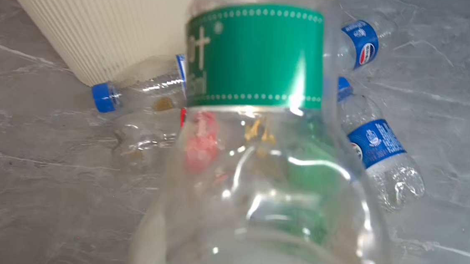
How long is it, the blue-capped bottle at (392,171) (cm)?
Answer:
15.3 cm
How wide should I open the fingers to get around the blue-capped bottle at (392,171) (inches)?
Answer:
1.7 in
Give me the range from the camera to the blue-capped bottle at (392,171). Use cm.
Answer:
28.2 cm
